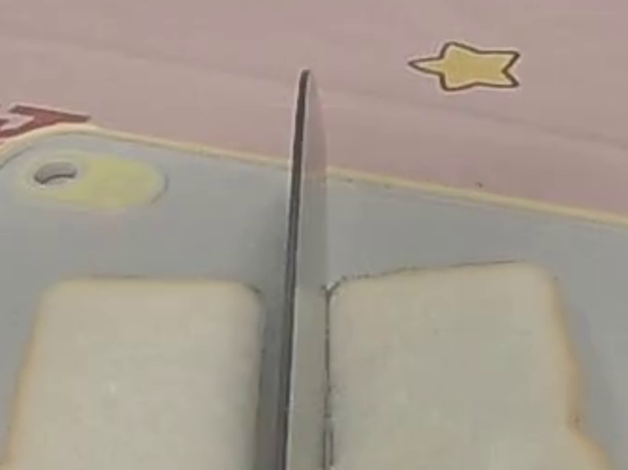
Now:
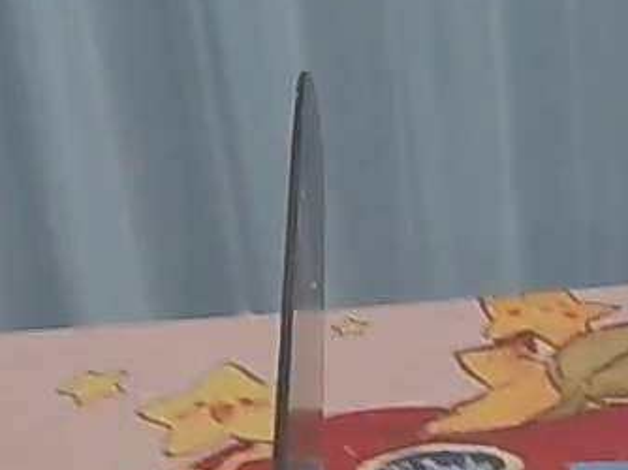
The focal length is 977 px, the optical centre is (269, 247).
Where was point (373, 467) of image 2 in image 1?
out of view
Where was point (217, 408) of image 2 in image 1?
out of view
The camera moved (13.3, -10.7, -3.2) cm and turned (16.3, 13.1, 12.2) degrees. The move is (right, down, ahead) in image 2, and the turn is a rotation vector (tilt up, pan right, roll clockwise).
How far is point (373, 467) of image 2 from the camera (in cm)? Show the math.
Match in image 1: out of view, so can't triangulate
Depth ≈ 40.8 cm
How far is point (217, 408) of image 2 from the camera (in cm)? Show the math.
Match in image 1: out of view, so can't triangulate
Depth ≈ 46.8 cm
